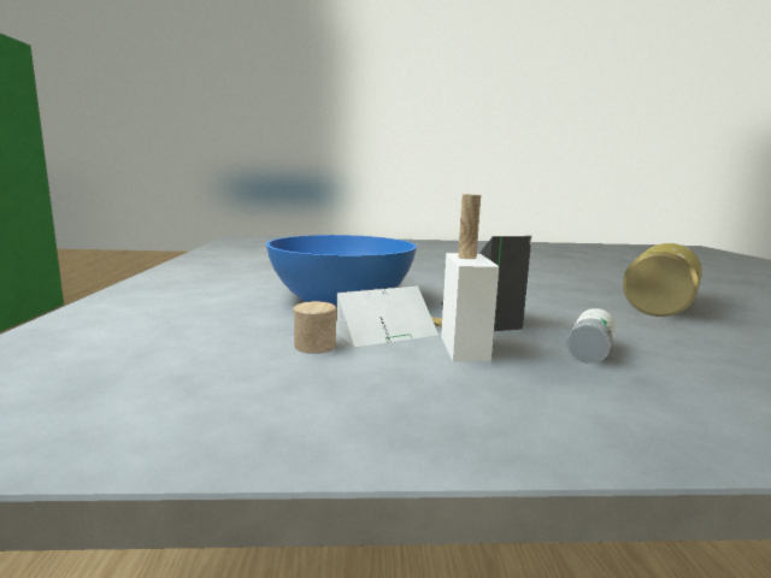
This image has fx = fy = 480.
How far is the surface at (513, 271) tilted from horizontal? approximately 90 degrees
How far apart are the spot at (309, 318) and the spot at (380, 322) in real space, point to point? approximately 7.7 cm
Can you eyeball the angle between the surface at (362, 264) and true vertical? approximately 11 degrees
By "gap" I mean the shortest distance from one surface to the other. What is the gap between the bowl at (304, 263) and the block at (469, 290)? approximately 7.4 cm
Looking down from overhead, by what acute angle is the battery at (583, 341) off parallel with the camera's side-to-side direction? approximately 61 degrees
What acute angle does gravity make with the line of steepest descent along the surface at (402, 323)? approximately 48 degrees
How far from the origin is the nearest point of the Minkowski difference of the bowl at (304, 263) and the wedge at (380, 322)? approximately 2.8 cm
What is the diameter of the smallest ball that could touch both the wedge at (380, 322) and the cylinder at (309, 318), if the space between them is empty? approximately 1.3 cm
